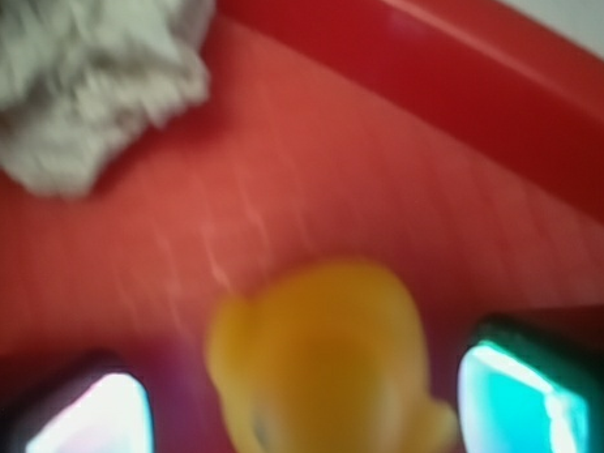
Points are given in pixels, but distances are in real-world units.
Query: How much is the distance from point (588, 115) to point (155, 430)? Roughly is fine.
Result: ~8 cm
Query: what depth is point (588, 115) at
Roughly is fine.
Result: About 6 cm from the camera.
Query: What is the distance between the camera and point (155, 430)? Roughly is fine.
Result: I'd say 7 cm.
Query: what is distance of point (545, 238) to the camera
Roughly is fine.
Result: I'd say 7 cm.
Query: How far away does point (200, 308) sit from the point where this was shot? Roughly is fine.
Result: Maybe 7 cm.
